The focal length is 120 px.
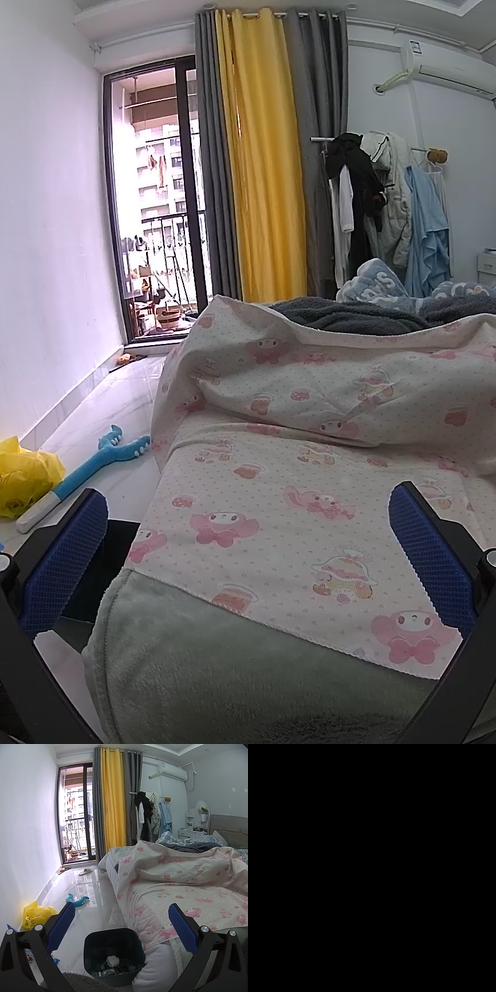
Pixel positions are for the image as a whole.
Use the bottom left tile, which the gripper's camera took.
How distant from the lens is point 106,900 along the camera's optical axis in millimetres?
1142

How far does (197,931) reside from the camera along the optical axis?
70 millimetres

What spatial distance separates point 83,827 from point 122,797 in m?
1.501

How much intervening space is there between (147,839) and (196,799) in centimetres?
169.3

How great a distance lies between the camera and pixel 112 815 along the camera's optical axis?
1936 mm

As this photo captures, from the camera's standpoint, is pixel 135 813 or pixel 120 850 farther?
pixel 135 813

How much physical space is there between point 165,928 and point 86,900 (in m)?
1.022

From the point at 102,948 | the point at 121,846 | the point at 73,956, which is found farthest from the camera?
the point at 121,846

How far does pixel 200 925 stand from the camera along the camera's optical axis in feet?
0.794

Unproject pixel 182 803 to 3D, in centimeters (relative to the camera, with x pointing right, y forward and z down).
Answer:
(146.8, 232.1, -160.7)

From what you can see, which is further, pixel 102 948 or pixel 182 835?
pixel 182 835

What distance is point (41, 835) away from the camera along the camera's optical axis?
50.77 inches

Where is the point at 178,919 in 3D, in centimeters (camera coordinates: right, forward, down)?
(5.2, 9.7, 4.8)

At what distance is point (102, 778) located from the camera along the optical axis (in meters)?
1.638

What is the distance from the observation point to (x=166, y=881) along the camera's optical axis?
499mm

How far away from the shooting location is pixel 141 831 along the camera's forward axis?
198.3 centimetres

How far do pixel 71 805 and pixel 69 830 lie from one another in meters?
0.716
